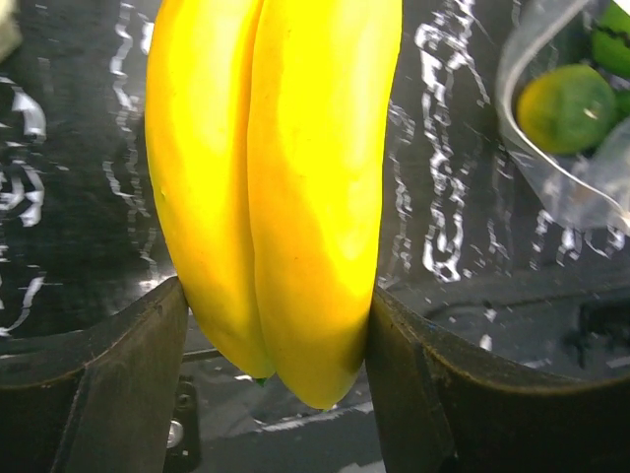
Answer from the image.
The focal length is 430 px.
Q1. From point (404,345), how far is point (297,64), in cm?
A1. Estimated: 6.8 cm.

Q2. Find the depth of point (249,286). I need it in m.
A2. It's roughly 0.121 m from the lens.

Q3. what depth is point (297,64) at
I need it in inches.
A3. It's 3.8 in away.

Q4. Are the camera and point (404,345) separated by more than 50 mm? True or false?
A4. True.

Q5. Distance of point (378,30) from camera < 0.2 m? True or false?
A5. True.

